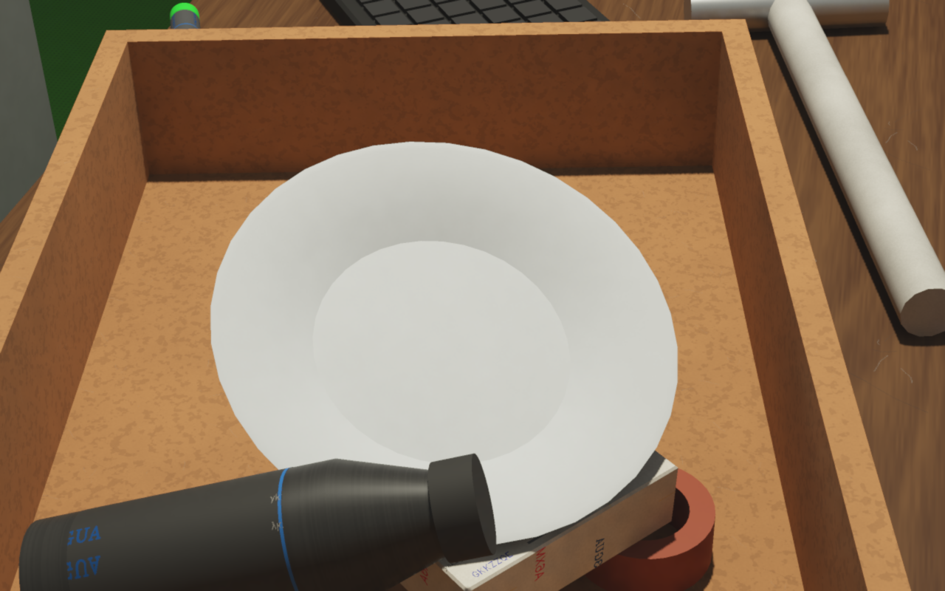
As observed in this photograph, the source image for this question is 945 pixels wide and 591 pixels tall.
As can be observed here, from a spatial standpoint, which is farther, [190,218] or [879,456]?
[190,218]

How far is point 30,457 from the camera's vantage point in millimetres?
584

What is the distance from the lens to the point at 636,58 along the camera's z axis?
0.746 m

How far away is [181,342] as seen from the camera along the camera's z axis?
673 mm

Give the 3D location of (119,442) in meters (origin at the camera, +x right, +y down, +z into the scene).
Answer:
(-0.137, 0.057, 0.622)

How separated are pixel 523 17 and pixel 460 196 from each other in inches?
13.11

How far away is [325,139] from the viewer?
773mm

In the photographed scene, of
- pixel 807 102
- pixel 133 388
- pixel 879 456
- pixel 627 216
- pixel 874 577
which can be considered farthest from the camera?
pixel 807 102

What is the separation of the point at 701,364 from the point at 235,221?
9.22 inches

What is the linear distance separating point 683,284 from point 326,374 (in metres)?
0.217

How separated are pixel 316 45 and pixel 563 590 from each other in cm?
30.8

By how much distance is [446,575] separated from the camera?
19.56 inches

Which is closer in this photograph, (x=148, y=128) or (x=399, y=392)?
(x=399, y=392)

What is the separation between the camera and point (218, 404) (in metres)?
0.639

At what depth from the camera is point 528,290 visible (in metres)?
0.570

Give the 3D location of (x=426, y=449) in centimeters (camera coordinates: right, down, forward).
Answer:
(-1.5, 5.1, 52.7)

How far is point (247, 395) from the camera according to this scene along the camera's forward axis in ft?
1.683
